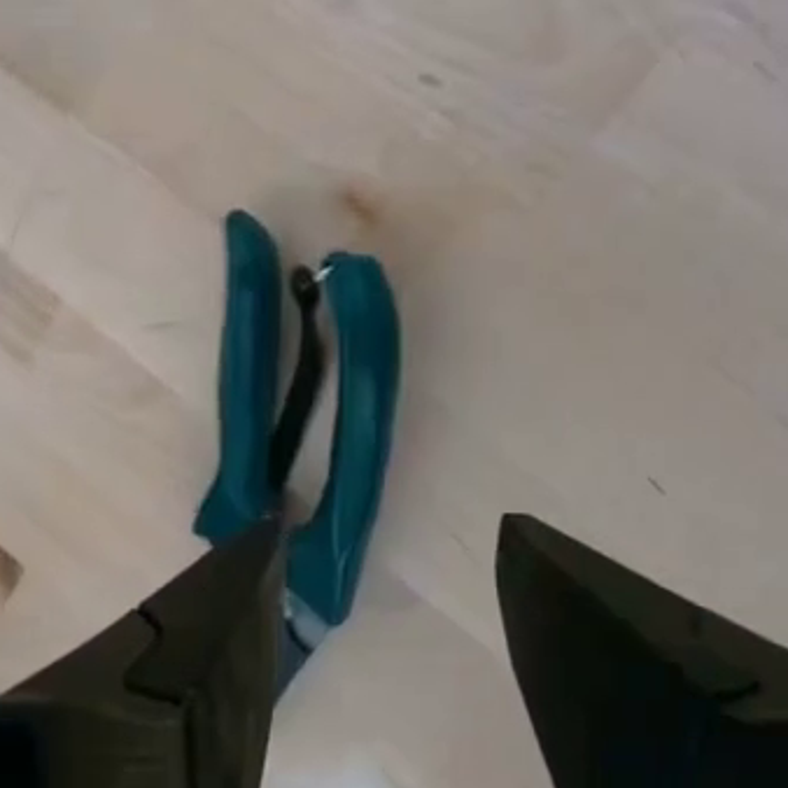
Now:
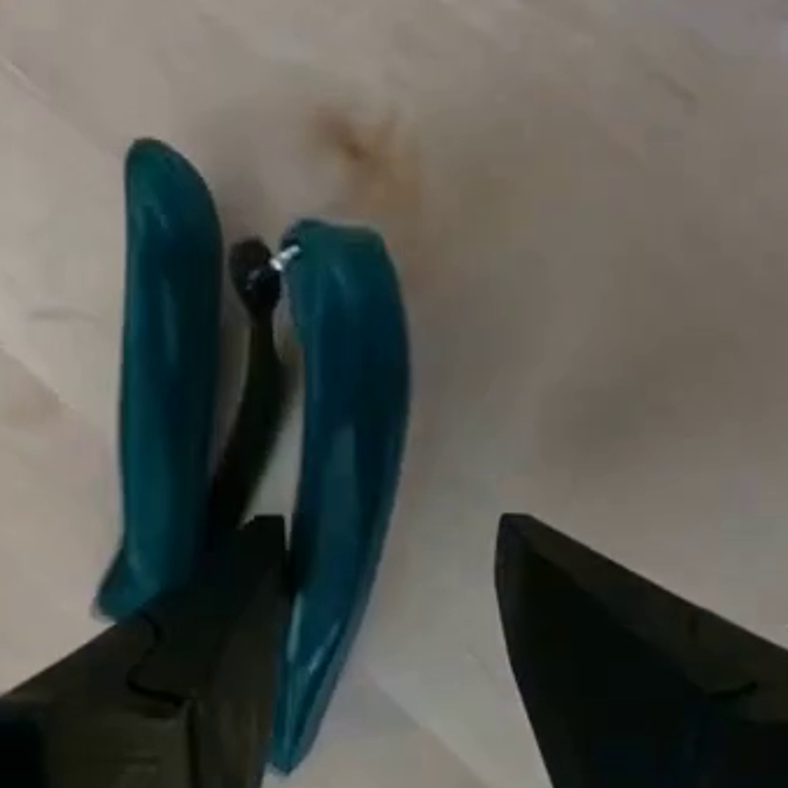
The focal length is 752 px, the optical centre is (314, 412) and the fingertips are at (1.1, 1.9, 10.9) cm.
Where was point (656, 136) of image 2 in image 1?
[540, 197]
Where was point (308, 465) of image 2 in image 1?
[341, 410]
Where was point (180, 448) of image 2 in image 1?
[257, 406]
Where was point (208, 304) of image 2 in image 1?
[273, 313]
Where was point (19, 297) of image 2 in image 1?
[138, 316]
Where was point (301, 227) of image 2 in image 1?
[332, 255]
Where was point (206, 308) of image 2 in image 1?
[271, 316]
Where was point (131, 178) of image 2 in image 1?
[229, 235]
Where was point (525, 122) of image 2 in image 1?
[463, 191]
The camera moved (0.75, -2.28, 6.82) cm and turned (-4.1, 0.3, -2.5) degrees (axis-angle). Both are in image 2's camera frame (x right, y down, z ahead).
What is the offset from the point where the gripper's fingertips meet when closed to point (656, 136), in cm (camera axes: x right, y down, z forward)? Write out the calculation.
Match in image 1: (540, 197)
Lens distortion: small
Without the rotation = (540, 197) rotated by (4.1, -0.3, 2.5) degrees = (551, 148)
Shift in x = 551 - 656 = -105 px
Pixels from centre = 551 - 314 = 237 px
Depth = (focal length * move right - pixels from centre * move ahead) / shift = (752 * 0.75 - 237 * 6.82) / (-105) = (564 - 1616.34) / (-105) = -1052.34 / (-105) = 10.0 cm
Right of the camera = (x - centre x) * depth / focal length = (656 - 314) * 10.0 / 752 = 4.5 cm
Down from the camera = (y - centre y) * depth / focal length = (136 - 412) * 10.0 / 752 = -3.7 cm
Offset = (right, down, depth) - fingertips = (4.5, -3.7, 10.0) - (1.1, 1.9, 10.9) = (3.4, -5.6, -0.9) cm
Between the fingers? no
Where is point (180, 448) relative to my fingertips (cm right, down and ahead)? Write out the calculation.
Match in image 1: (257, 406)
Lens distortion: small
Without the rotation = (257, 406) rotated by (4.1, -0.3, 2.5) degrees = (254, 349)
Shift in y = 349 - 448 = -99 px
Pixels from centre = 349 - 412 = -63 px
Depth = (focal length * move down - pixels from centre * move ahead) / shift = (752 * (-2.28) - (-63) * 6.82) / (-99) = (-1714.56 - (-429.66)) / (-99) = -1284.9 / (-99) = 13.0 cm
Right of the camera = (x - centre x) * depth / focal length = (180 - 314) * 13.0 / 752 = -2.3 cm
Down from the camera = (y - centre y) * depth / focal length = (448 - 412) * 13.0 / 752 = 0.6 cm
Offset = (right, down, depth) - fingertips = (-2.3, 0.6, 13.0) - (1.1, 1.9, 10.9) = (-3.4, -1.3, 2.1) cm
Between the fingers? no
